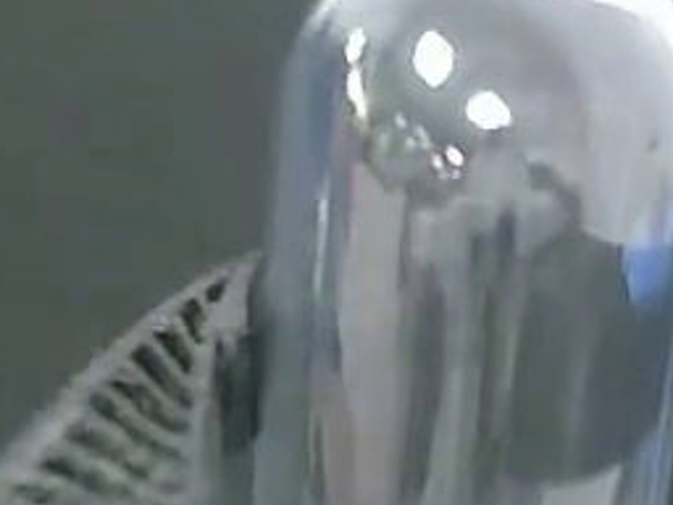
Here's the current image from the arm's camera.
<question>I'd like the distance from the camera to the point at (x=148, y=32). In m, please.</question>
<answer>about 0.291 m</answer>
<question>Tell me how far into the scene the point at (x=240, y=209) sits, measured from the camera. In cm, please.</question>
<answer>about 25.6 cm</answer>
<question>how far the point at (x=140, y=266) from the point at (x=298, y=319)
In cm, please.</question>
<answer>about 10.8 cm</answer>
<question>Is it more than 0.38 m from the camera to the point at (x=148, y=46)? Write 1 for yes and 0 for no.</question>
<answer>0</answer>
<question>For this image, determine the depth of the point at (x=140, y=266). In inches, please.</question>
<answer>about 9.5 in</answer>
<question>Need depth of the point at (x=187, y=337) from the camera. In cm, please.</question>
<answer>about 13.7 cm</answer>
